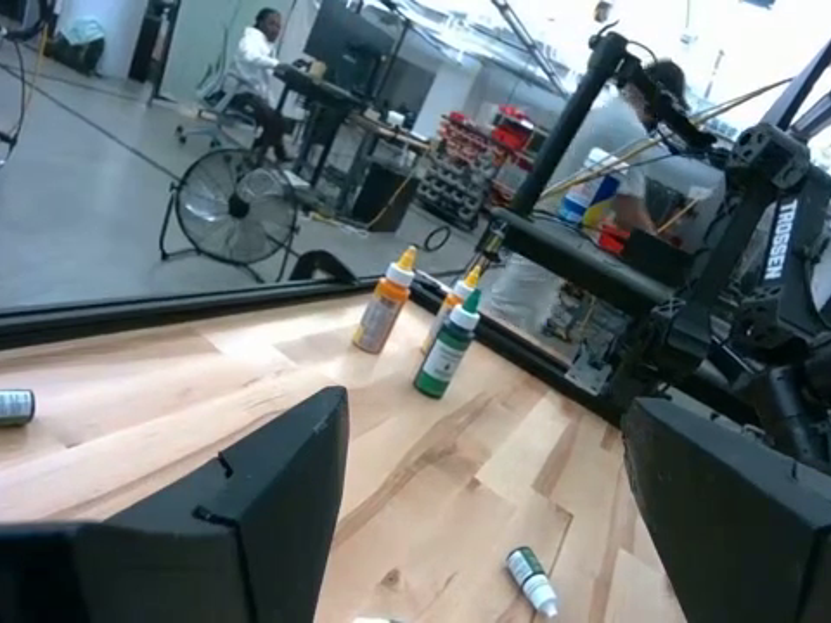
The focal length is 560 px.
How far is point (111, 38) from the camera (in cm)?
441.6
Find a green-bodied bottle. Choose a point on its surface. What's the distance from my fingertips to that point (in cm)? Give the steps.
Where the fingertips would meet: pixel (493, 416), depth ~ 11.0 cm
Green-bodied bottle: pixel (457, 329), depth ~ 56.3 cm
Forward = object depth - fingertip depth = 56.3 - 11.0 = 45.3 cm
Right of the fingertips ~ 0.7 cm
Down from the fingertips ~ -0.7 cm
Total distance = sqrt(forward**2 + right**2 + down**2) = sqrt(45.3**2 + 0.7**2 + (-0.7)**2) = 45.3 cm
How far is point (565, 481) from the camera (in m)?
0.56
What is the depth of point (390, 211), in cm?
406.6
